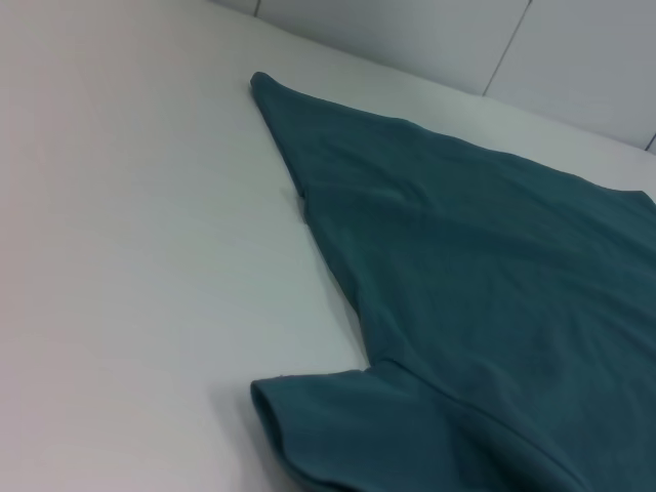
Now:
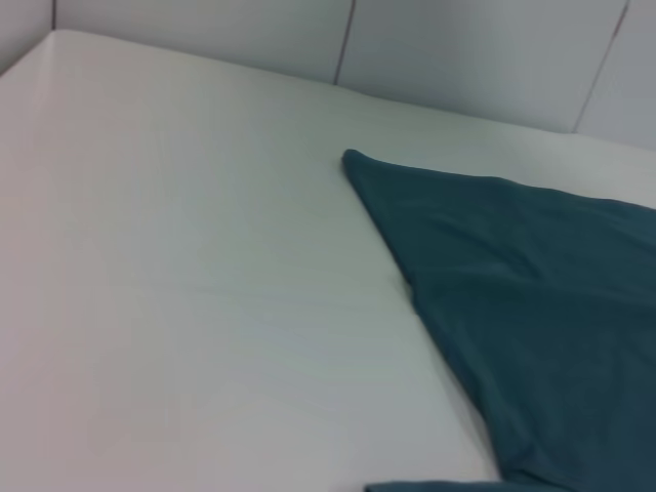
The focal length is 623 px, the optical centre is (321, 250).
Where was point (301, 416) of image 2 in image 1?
[173, 296]
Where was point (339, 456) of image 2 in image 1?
[207, 333]
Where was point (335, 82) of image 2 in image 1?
[255, 14]
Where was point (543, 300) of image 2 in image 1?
[431, 226]
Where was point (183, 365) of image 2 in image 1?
[49, 239]
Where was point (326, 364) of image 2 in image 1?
[206, 255]
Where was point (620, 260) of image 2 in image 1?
[509, 204]
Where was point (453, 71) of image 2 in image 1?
[374, 18]
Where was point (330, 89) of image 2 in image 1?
[248, 21]
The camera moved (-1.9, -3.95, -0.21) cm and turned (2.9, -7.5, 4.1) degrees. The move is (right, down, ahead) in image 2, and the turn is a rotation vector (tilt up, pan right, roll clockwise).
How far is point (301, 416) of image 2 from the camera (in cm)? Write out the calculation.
Same point in image 1: (173, 296)
Lens distortion: small
Corrected for the turn = (173, 296) rotated by (-2.9, 7.5, -4.1) degrees = (261, 334)
Shift in y = 334 - 416 = -82 px
Pixels from centre = 334 - 250 = 84 px
Depth = (focal length * move down - pixels from centre * move ahead) / shift = (623 * (-3.95) - 84 * (-0.21)) / (-82) = (-2460.85 - (-17.64)) / (-82) = -2443.21 / (-82) = 29.8 cm
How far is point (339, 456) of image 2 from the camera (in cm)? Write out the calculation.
Same point in image 1: (207, 333)
Lens distortion: small
Corrected for the turn = (207, 333) rotated by (-2.9, 7.5, -4.1) degrees = (296, 369)
Shift in y = 369 - 456 = -87 px
Pixels from centre = 369 - 250 = 119 px
Depth = (focal length * move down - pixels from centre * move ahead) / shift = (623 * (-3.95) - 119 * (-0.21)) / (-87) = (-2460.85 - (-24.99)) / (-87) = -2435.86 / (-87) = 28.0 cm
